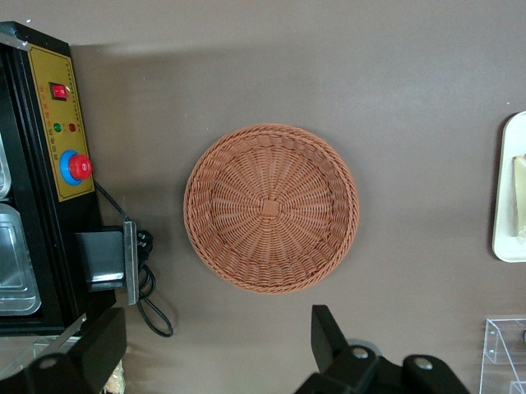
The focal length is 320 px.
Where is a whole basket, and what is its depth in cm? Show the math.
Pixel: (273, 213)
Edges: (184, 208), (358, 208)
Span in the image = 358 - 184 = 174 px
Actual span ≈ 29.1 cm
Distance from the camera = focal length * actual span / span in the image = 320 * 29.1 / 174 = 53.5 cm
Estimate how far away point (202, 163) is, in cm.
52.3
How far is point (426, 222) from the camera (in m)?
0.579
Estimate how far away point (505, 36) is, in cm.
50.6
